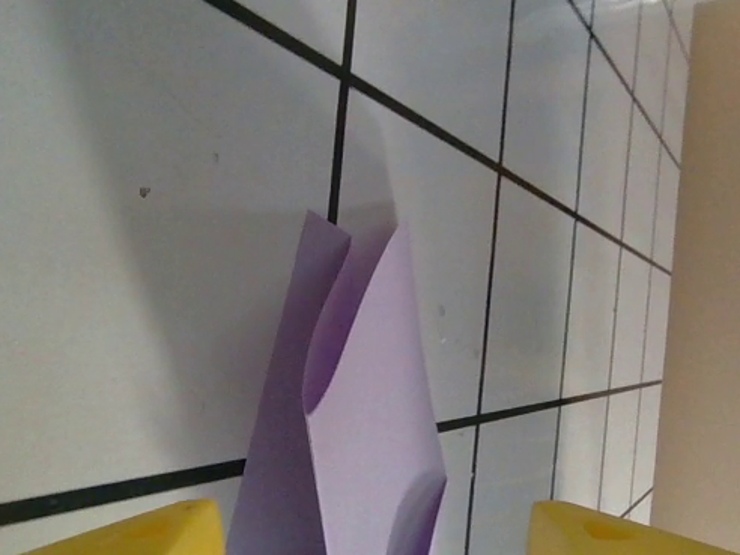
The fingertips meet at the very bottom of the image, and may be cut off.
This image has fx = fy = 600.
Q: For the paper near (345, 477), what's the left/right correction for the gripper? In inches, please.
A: Something like 0.3 inches left.
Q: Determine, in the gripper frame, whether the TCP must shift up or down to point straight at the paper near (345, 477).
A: Move down.
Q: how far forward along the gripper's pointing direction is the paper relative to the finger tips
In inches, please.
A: Close to 2.3 inches.
